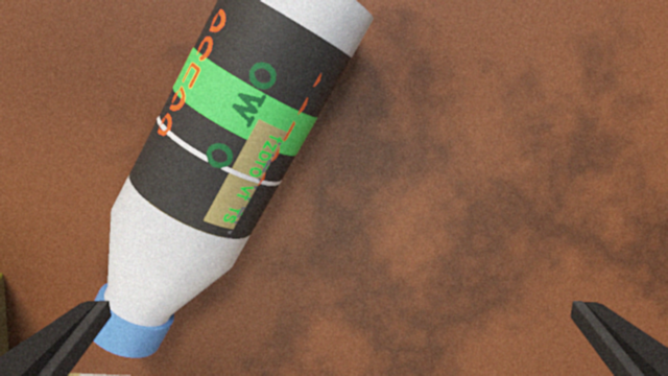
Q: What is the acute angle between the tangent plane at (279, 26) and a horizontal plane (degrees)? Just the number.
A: 2
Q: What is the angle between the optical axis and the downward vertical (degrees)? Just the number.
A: 14
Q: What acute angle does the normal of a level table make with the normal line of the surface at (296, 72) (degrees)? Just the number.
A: 25
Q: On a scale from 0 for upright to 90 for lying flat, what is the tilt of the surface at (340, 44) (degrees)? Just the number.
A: 41
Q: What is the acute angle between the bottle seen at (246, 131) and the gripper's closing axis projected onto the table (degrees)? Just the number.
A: 60
